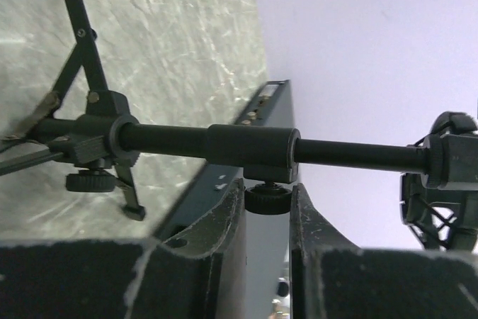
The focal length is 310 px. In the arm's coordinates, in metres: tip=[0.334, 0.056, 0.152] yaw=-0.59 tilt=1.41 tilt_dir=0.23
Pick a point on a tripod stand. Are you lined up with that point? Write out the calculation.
Tripod stand: pixel (251, 143)
Where the gripper would land if lowered straight down: (103, 176)
Offset right in the picture ≈ -0.012 m, ignoring height (the point only appears right of the landing spot because of the viewpoint)
Offset up in the picture ≈ 0.022 m
Picture right, in the arm's axes = (cos(yaw), sin(yaw)) = (cos(-0.59), sin(-0.59)) = (0.831, -0.556)
Picture up, in the arm's axes = (-sin(yaw), cos(yaw)) = (0.556, 0.831)
Move = offset right × picture right + offset up × picture up = -0.012 × (0.831, -0.556) + 0.022 × (0.556, 0.831) = (0.002, 0.025) m
Target = tip + move = (0.334, 0.056) + (0.002, 0.025) = (0.336, 0.081) m
Length of the move = √(0.002² + 0.025²) = 0.025 m
Lined up (within 0.02 m)? 0.025 ≥ 0.02, so no
